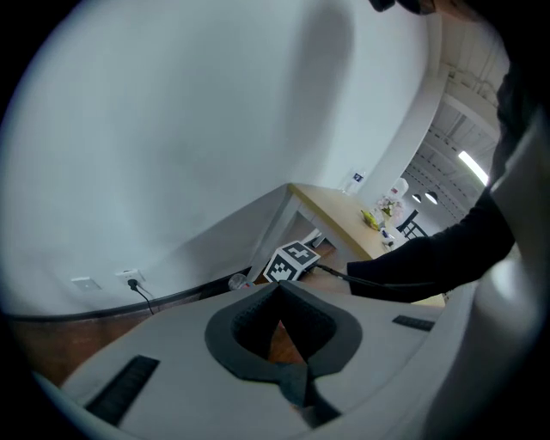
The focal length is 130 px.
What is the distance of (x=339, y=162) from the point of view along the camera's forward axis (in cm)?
60.6

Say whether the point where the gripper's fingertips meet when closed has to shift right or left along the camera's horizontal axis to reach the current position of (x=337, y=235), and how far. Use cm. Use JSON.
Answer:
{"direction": "right", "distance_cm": 16.9}

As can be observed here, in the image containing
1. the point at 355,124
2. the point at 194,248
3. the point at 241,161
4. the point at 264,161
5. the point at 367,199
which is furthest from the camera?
the point at 367,199

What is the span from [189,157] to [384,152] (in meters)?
1.585

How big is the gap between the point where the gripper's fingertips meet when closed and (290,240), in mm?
866

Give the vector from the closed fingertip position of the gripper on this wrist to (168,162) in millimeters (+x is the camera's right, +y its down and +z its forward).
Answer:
(-226, -162, 90)

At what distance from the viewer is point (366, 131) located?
55.7 centimetres

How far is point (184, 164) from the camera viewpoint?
0.735ft

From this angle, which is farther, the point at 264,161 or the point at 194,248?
the point at 194,248

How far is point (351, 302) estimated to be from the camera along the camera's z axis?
0.218 feet

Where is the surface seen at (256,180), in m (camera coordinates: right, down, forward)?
(-0.064, -0.113, 0.377)

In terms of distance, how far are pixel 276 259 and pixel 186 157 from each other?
0.272 metres

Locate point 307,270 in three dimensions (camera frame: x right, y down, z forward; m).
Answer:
(0.050, 0.090, 0.209)

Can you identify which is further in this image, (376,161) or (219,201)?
(376,161)

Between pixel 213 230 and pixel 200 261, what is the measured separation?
0.182 meters

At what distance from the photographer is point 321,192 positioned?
0.547 meters

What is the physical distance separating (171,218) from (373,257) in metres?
0.546

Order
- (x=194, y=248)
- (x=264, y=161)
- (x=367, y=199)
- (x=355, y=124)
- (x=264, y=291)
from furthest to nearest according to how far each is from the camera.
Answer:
(x=367, y=199), (x=355, y=124), (x=194, y=248), (x=264, y=161), (x=264, y=291)

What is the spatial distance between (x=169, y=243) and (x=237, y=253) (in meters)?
0.326

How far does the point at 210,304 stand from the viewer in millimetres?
66

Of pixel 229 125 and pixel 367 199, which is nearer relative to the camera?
pixel 229 125

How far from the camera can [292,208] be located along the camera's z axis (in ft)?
1.607

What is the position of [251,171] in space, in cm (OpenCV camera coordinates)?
(-7.4, -12.9, 34.5)

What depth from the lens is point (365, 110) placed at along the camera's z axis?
16.98 inches

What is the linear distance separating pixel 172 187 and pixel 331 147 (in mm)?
567

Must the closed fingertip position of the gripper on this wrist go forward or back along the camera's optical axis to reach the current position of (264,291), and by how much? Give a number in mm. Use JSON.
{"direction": "back", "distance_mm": 21}

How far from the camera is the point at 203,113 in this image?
0.599ft
